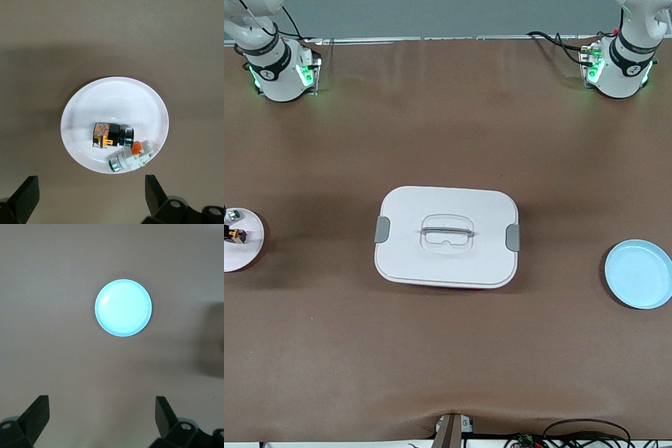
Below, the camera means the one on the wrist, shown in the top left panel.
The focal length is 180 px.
### Does the extended centerline of the gripper come within 1 centimetre of the orange switch at [111, 134]? True or false?
false

### The orange switch at [111, 134] — depth (cm)? Number only.
29.2

